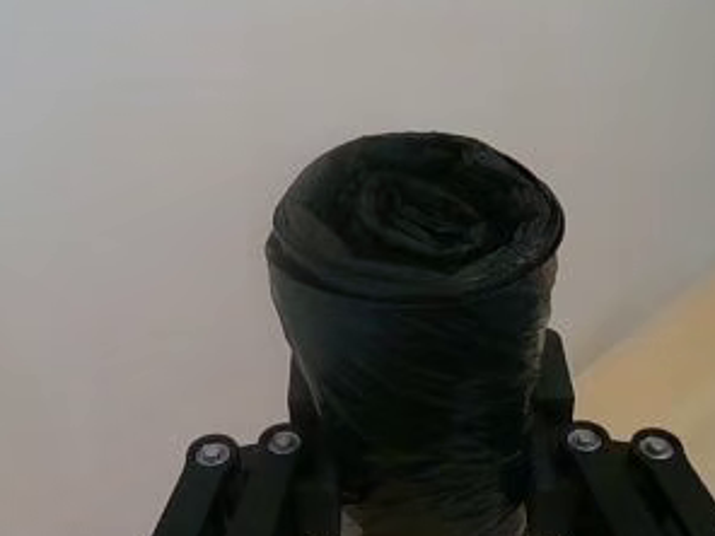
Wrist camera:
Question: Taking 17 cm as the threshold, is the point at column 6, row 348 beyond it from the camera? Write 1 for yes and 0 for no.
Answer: 1

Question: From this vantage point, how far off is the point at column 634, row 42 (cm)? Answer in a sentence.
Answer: The distance between the lens and the point at column 634, row 42 is 63.6 cm.

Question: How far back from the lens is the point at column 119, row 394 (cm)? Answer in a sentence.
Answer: The z-distance from the camera to the point at column 119, row 394 is 44.3 cm.

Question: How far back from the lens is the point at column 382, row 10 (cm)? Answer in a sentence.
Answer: From the viewpoint of this photo, the point at column 382, row 10 is 49.1 cm away.

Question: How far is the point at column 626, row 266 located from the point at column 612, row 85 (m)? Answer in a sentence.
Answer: The distance from the point at column 626, row 266 to the point at column 612, row 85 is 0.133 m.

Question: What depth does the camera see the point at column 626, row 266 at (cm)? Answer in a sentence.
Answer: The point at column 626, row 266 sits 68.0 cm from the camera.

